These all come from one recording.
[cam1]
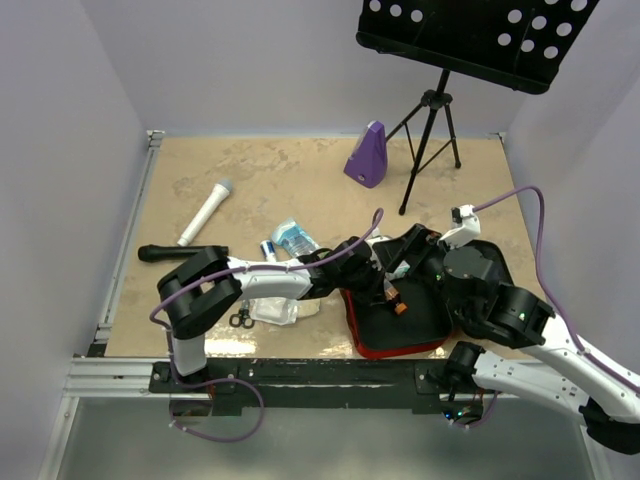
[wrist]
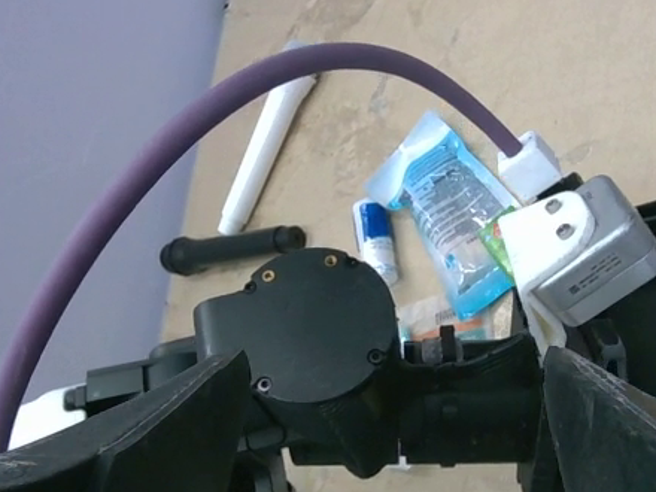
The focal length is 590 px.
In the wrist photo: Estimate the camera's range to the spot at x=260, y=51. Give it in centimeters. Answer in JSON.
{"result_cm": 80.4}
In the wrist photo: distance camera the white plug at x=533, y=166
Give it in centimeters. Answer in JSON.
{"result_cm": 21.4}
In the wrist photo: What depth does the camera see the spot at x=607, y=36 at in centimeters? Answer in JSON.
{"result_cm": 43.0}
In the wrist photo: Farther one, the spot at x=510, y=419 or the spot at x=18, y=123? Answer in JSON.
{"result": "spot at x=18, y=123"}
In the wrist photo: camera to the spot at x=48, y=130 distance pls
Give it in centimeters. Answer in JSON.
{"result_cm": 79.1}
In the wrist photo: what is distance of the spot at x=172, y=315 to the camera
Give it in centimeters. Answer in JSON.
{"result_cm": 79.6}
